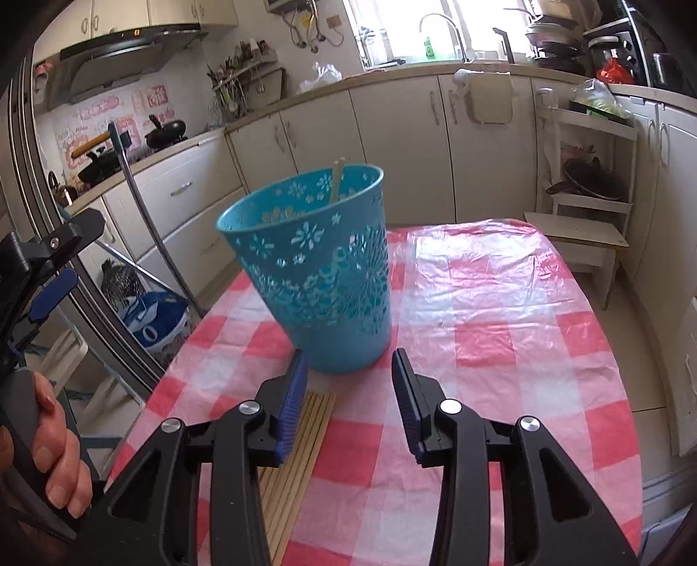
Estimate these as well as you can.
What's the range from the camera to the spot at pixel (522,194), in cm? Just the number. 90
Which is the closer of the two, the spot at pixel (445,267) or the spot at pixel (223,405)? spot at pixel (223,405)
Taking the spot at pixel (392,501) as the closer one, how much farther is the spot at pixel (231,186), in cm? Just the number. 117
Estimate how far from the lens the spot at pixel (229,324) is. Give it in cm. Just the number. 34
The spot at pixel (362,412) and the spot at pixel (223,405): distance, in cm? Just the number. 14
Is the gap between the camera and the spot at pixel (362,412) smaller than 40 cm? yes
